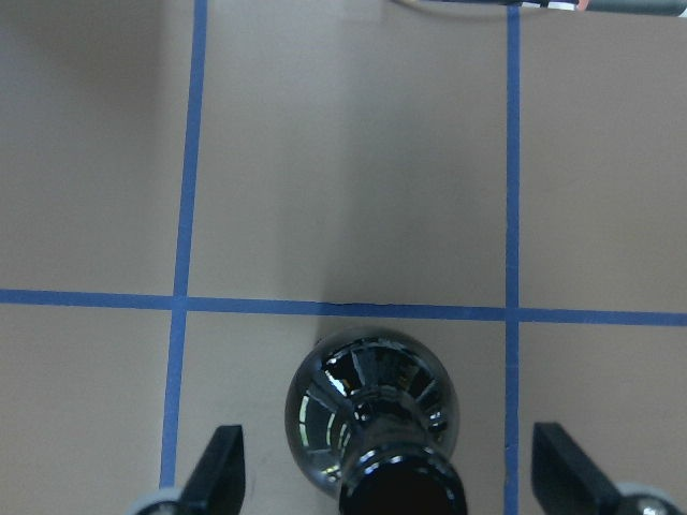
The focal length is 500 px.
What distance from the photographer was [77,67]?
368 mm

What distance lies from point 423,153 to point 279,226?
121mm

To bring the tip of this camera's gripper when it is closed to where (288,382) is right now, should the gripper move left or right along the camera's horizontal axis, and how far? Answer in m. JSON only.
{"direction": "left", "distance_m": 0.054}

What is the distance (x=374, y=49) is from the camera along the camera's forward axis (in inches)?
14.94

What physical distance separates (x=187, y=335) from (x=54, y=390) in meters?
0.098

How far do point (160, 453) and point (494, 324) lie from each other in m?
0.253

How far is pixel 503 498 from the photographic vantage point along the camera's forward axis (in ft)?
1.152

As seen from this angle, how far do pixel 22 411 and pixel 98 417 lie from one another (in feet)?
0.172

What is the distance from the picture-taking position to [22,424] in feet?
1.117

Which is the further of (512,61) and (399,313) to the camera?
(512,61)

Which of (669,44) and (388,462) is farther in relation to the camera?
(669,44)

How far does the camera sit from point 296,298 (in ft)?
1.176

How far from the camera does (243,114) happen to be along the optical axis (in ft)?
1.214

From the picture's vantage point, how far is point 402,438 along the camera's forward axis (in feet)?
0.421

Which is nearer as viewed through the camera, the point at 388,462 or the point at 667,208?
the point at 388,462

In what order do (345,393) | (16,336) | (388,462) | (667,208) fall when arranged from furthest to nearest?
(667,208), (16,336), (345,393), (388,462)

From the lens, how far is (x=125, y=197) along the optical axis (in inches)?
14.17

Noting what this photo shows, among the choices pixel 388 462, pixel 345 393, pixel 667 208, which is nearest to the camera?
pixel 388 462

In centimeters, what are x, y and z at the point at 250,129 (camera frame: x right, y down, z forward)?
(-7.2, -9.5, 36.9)

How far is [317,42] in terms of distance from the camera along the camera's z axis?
378mm

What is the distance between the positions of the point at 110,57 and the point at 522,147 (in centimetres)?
31.7

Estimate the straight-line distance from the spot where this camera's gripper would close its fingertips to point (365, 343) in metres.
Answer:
0.051

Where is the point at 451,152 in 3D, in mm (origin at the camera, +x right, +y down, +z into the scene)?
(78, -78, 374)

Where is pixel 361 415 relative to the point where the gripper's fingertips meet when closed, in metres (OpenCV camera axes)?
(-0.007, -0.004, 0.010)

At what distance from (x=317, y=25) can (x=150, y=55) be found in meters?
0.127

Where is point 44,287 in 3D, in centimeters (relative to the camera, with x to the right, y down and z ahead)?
(-21.5, 2.2, 35.1)

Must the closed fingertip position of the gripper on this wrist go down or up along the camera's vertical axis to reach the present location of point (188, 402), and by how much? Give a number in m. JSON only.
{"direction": "down", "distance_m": 0.044}
